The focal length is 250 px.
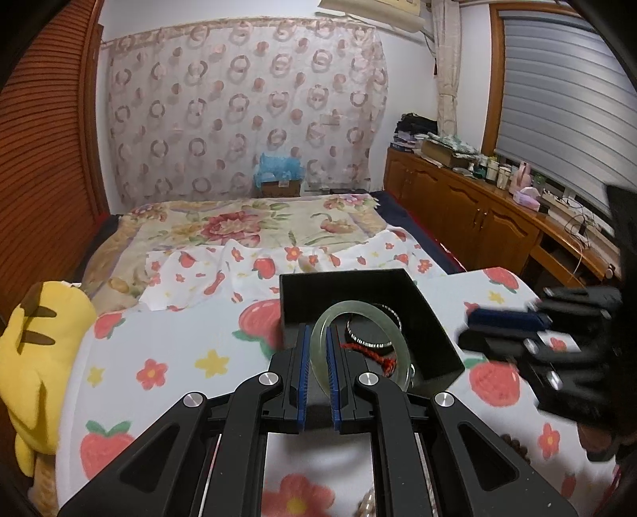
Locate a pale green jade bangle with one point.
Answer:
[360,342]

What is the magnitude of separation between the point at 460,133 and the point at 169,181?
2.432m

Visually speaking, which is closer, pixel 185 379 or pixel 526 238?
pixel 185 379

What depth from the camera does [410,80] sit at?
1.583 m

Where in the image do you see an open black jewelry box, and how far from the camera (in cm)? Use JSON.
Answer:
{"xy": [414, 302], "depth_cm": 22.3}

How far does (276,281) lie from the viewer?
2.314 ft

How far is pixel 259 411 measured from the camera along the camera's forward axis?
0.215 feet

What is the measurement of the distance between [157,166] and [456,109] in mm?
2496

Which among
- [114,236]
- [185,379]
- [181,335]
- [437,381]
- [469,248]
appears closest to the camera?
[437,381]

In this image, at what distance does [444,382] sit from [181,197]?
2.097m

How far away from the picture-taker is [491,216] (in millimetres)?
1127

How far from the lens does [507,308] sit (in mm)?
286

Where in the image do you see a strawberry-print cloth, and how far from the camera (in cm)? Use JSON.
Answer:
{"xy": [167, 358], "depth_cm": 19.7}

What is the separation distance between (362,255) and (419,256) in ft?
0.762

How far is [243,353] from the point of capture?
21.6 cm

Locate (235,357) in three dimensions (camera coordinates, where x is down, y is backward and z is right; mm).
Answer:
(82, -211, -78)

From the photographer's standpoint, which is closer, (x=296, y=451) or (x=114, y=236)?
(x=296, y=451)

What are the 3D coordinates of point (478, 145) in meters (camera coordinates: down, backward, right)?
(-0.984, -1.437, 1.261)

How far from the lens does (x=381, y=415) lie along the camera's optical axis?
0.061 meters

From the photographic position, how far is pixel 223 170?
1.719m
